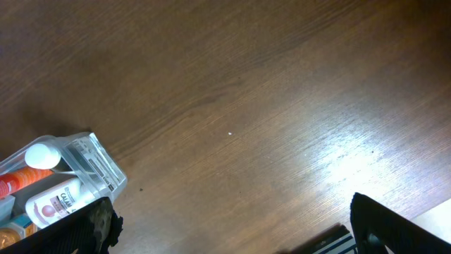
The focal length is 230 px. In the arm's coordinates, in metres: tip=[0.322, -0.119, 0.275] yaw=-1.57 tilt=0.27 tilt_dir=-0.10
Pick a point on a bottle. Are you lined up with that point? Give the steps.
Bottle: pixel (16, 180)
Going straight down, the gripper lands at: (219, 120)
Gap right in the image: about -0.272 m
Gap up in the image: about -0.072 m
Image right, in the arm's axes = (cos(yaw), sin(yaw)) = (cos(-1.57), sin(-1.57)) = (0.001, -1.000)
Image up, in the arm's axes = (-sin(yaw), cos(yaw)) = (1.000, 0.001)
Move = gap right * image right + gap up * image up = -0.272 * (0.001, -1.000) + (-0.072) * (1.000, 0.001) = (-0.072, 0.272) m
Goal = tip + move = (0.322, -0.119) + (-0.072, 0.272) = (0.250, 0.153) m
Distance to move = sqrt((-0.072)^2 + 0.272^2) = 0.281 m
Lined up (within 0.02 m)? 0.281 >= 0.02, so no
